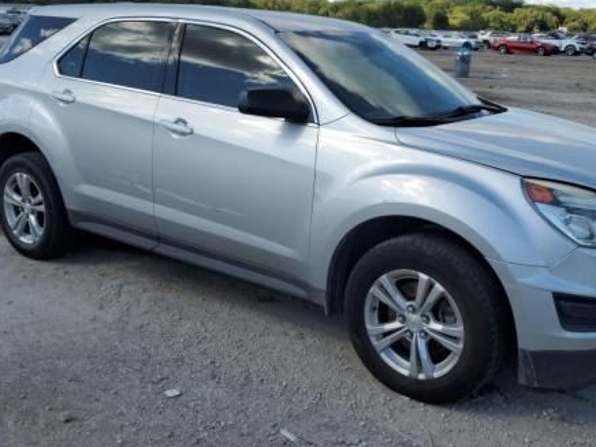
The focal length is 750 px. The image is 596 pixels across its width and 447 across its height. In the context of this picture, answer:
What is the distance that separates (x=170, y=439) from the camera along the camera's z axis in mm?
3236

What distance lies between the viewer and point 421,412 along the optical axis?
347 centimetres

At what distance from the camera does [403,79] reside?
171 inches

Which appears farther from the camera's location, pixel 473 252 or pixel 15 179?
pixel 15 179

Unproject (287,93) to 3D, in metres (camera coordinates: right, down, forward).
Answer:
(-0.05, -0.64, 3.70)

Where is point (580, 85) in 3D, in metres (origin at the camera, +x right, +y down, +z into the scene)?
(9.00, -4.40, 23.31)

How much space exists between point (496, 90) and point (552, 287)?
18361 mm

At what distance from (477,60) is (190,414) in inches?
1546

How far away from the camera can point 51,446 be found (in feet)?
10.4

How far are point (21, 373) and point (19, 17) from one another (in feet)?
250

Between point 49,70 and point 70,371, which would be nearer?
point 70,371

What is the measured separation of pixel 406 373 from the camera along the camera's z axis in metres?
3.53

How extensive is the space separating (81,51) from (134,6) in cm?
46

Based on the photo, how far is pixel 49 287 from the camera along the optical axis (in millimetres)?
4891

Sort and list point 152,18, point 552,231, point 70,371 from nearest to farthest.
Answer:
point 552,231 → point 70,371 → point 152,18

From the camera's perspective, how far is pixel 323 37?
4327mm

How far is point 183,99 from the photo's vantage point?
4317 mm

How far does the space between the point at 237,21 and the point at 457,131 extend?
1.44 m

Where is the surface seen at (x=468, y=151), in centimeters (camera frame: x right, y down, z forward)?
(78, -33, 340)

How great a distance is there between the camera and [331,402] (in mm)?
3559

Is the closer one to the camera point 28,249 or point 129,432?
point 129,432

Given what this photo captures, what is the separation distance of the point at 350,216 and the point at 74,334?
1.75m

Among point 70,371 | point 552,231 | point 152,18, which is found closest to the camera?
point 552,231
